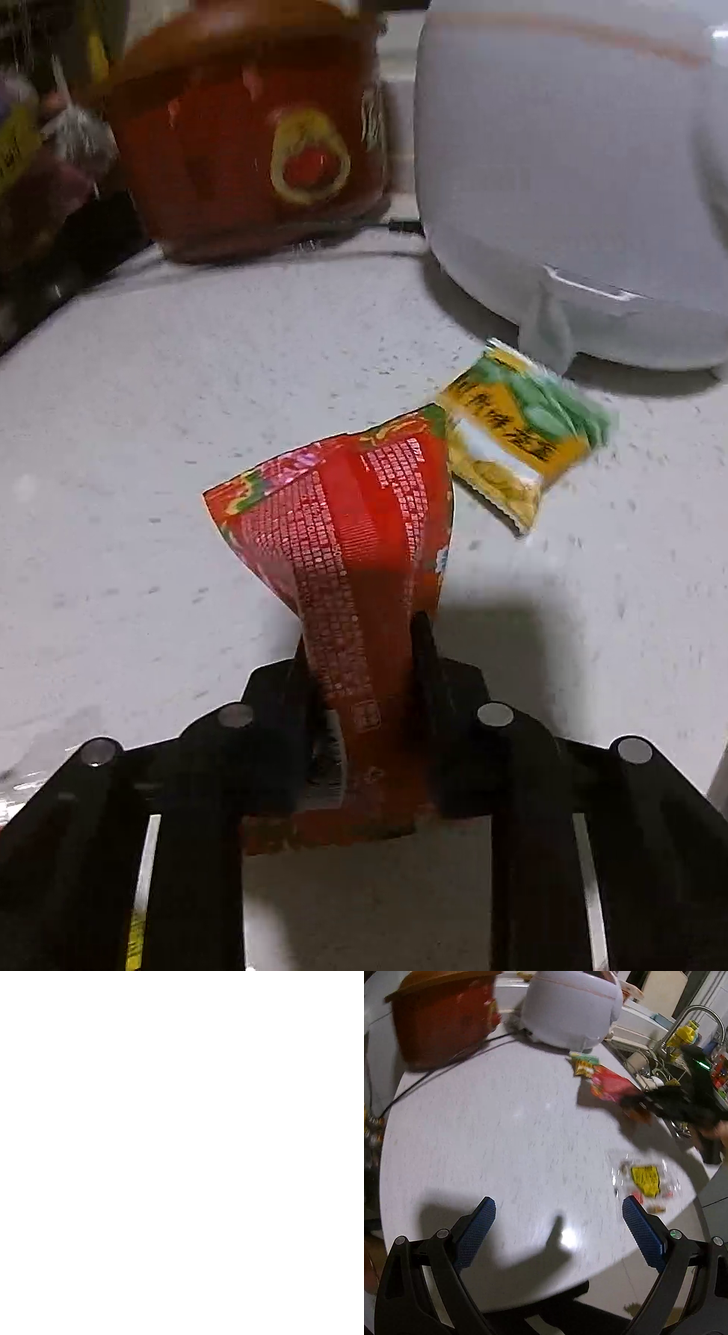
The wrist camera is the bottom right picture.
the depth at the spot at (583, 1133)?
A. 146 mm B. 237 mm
B. 237 mm
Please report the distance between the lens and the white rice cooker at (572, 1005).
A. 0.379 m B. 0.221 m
B. 0.221 m
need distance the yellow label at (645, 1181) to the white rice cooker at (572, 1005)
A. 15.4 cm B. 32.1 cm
B. 32.1 cm
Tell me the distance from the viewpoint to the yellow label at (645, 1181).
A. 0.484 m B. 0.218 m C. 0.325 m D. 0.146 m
B. 0.218 m
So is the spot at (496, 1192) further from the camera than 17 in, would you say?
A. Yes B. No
B. No
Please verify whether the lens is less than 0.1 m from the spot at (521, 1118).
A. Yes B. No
B. No
